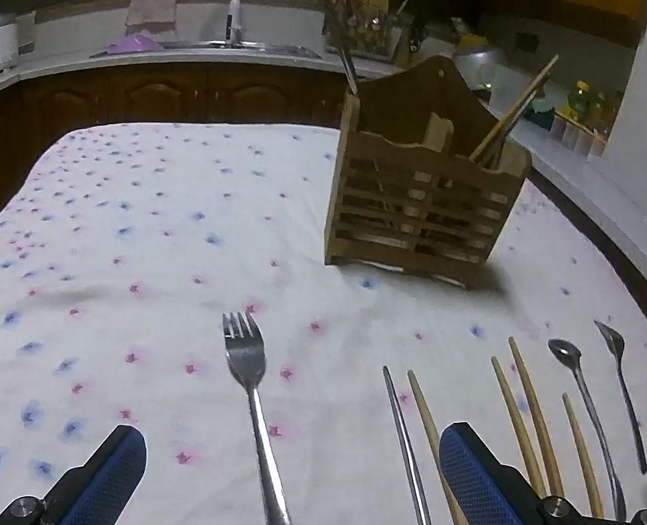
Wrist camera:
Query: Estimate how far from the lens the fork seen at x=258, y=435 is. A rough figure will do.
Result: Its depth is about 0.19m.
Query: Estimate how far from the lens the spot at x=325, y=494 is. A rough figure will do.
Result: Its depth is about 0.17m.
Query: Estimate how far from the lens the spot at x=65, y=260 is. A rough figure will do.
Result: Its depth is about 0.26m.
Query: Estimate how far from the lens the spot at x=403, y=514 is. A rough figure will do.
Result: Its depth is about 0.16m.
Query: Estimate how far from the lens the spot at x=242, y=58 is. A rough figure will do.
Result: Its depth is about 1.10m.
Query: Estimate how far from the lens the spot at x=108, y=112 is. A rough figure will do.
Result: Its depth is about 1.11m.
